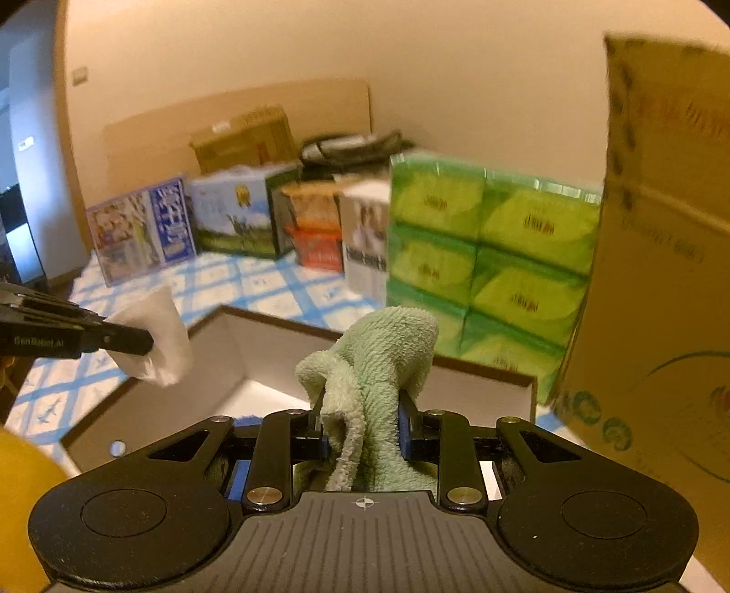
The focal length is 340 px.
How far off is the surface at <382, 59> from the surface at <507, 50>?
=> It's about 78.0 cm.
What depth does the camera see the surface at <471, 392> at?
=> It's 27.8 cm away.
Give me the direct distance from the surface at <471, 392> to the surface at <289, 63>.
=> It's about 168.3 cm.
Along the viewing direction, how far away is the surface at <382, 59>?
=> I'd say 128.1 cm.
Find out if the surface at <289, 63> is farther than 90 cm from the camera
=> Yes
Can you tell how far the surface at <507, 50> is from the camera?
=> Looks like 72.0 cm.
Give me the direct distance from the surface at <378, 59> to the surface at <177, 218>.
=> Roughly 125.9 cm in a straight line.
